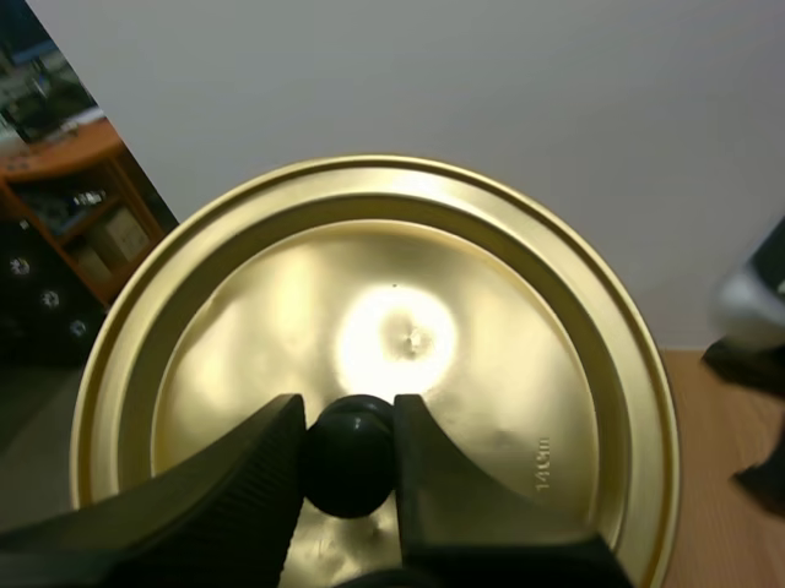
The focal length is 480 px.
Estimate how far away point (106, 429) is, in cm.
15.1
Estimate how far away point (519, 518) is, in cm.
6.1
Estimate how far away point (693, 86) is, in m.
0.305
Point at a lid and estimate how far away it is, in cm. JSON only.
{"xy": [383, 276], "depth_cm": 16.3}
